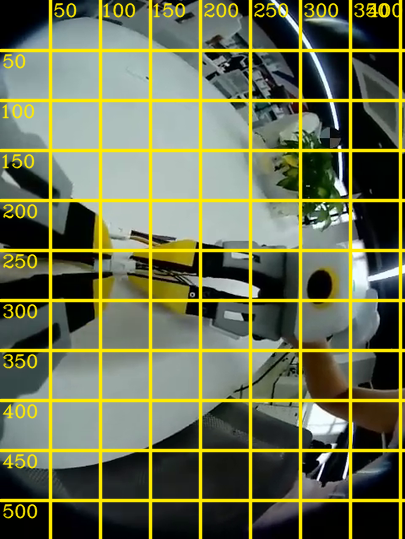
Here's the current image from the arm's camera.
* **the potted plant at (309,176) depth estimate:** 44.9 cm
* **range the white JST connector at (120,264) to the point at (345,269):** 15.6 cm
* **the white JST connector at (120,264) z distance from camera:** 12.3 cm
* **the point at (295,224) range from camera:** 124.2 cm
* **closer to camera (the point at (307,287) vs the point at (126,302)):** the point at (307,287)
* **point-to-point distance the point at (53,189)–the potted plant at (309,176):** 65.6 cm
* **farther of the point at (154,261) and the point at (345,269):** the point at (154,261)
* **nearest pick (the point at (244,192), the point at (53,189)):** the point at (53,189)
